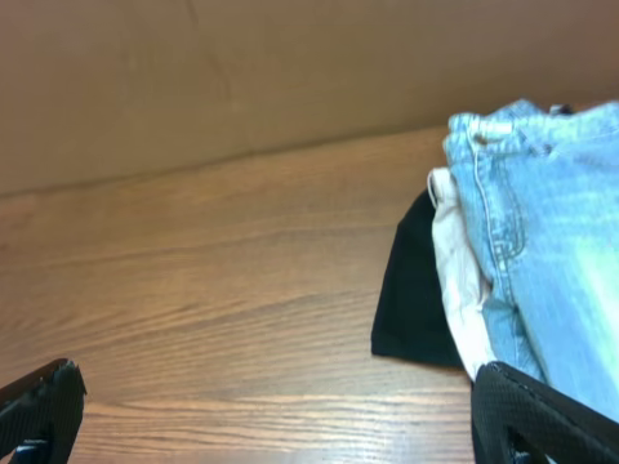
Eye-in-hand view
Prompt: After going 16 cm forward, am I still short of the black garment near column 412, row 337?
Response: Yes

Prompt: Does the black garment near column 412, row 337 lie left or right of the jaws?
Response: Right

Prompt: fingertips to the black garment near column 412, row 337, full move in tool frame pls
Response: 14.4 cm to the right, 22.3 cm down, 29.4 cm forward

